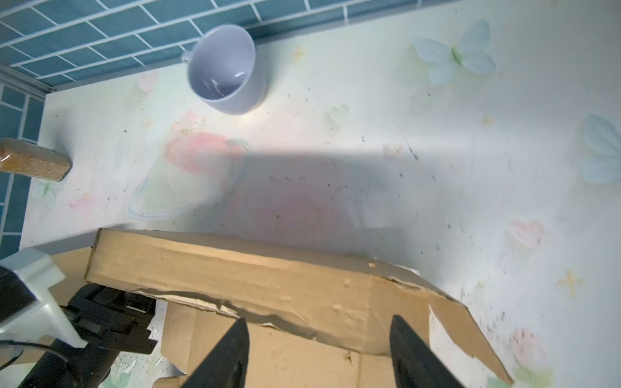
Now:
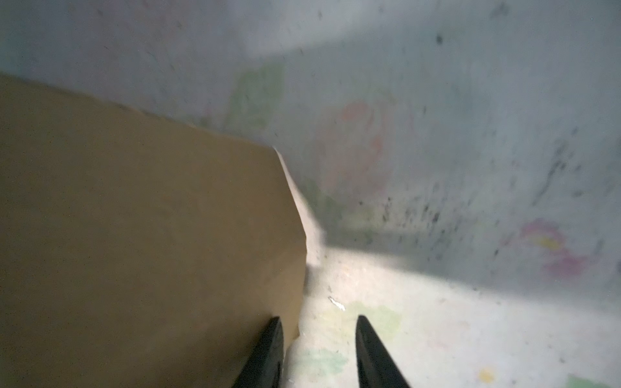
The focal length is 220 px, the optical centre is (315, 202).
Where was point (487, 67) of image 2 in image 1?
[437, 262]
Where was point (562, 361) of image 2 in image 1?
[483, 370]
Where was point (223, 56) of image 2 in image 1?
[341, 244]
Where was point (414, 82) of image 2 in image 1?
[416, 264]
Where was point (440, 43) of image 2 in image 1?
[422, 254]
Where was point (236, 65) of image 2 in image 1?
[347, 248]
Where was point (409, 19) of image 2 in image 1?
[412, 245]
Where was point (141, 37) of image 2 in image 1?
[299, 229]
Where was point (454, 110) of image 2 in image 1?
[430, 274]
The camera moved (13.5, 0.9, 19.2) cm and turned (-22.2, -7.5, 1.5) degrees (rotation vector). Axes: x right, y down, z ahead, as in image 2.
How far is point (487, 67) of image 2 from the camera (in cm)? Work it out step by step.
Match in image 1: (437, 262)
Lens distortion: small, but non-square pixels can throw off triangulation
Depth by eye ≈ 8.8 cm
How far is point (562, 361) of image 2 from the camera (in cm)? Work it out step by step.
Match in image 1: (483, 370)
Lens distortion: small, but non-square pixels can throw off triangulation
Depth by eye ≈ 9.9 cm
